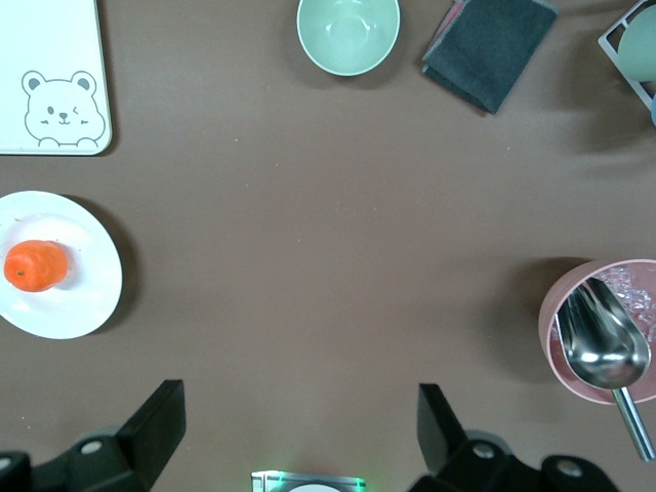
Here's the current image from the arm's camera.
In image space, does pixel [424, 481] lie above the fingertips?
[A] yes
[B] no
B
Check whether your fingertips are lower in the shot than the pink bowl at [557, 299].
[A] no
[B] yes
B
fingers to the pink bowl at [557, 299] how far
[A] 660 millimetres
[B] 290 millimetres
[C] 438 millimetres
C
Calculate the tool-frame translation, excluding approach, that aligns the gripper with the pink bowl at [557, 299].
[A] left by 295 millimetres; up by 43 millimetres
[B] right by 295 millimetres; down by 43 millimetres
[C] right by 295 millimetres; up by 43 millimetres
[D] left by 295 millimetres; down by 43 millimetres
B
